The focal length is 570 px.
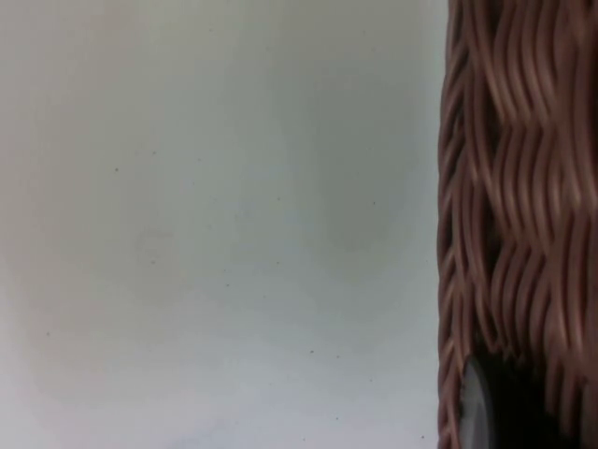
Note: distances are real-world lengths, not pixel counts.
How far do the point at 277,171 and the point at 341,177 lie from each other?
36 mm

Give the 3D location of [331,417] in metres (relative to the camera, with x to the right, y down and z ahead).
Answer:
(0.015, 0.095, 0.298)

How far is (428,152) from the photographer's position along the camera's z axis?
1.016 ft

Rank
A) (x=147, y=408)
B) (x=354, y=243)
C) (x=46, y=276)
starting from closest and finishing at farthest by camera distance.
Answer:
(x=46, y=276)
(x=147, y=408)
(x=354, y=243)

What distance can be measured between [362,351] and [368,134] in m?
0.113

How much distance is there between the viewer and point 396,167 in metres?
0.301

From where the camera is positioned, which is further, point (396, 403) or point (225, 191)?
point (396, 403)

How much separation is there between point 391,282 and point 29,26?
0.669ft

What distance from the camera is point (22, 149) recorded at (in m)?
0.219

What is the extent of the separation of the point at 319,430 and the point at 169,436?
7.8 cm

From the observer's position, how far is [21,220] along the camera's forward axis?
8.71 inches

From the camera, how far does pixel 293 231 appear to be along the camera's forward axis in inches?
10.89

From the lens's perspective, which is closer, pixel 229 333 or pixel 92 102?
pixel 92 102

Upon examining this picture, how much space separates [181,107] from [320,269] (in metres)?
0.103

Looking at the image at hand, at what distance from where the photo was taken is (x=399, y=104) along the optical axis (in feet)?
0.977

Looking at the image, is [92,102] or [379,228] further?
[379,228]

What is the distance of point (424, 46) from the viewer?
0.301 m

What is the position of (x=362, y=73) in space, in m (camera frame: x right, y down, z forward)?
(0.029, -0.080, 0.285)

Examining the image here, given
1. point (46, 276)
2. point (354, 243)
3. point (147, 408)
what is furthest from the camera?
point (354, 243)

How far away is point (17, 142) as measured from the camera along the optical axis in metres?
0.218

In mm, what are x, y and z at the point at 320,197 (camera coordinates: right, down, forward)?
(9, -18, 282)

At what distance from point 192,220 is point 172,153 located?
3.0cm

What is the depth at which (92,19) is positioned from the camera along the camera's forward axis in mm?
226
